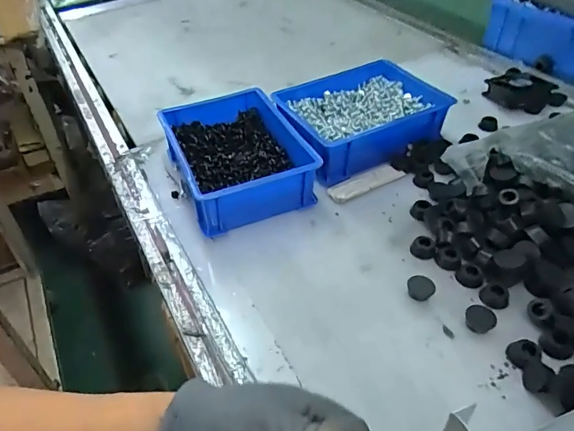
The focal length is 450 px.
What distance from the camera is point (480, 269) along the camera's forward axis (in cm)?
45.0

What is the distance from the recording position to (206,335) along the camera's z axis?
40.6 cm

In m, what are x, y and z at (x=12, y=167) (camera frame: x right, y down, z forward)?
(-0.759, -0.132, 1.160)

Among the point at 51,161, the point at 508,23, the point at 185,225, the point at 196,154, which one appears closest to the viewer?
the point at 185,225

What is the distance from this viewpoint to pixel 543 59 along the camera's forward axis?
761 mm

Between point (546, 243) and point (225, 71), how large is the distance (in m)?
0.769

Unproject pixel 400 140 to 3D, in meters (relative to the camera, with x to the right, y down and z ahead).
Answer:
(0.144, -0.097, 0.590)

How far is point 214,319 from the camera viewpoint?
41.8cm

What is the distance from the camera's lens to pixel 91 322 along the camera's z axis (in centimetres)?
141.2

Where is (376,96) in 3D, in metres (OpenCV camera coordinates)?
(0.125, -0.169, 0.645)

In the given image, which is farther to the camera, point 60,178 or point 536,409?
point 60,178

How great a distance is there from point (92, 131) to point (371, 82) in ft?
1.407

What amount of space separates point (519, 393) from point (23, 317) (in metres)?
1.211

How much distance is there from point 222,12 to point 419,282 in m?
0.806

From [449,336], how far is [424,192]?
18.9cm

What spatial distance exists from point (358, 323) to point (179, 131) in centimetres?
33.8

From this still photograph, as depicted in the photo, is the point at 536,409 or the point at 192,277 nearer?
the point at 536,409

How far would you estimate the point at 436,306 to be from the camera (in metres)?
0.437

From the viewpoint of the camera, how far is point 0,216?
3.678ft

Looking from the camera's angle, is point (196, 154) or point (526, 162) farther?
point (196, 154)

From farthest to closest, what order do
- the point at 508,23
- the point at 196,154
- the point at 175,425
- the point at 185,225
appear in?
the point at 508,23 > the point at 196,154 > the point at 185,225 > the point at 175,425

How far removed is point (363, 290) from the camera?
17.73 inches

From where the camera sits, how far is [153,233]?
0.494 metres
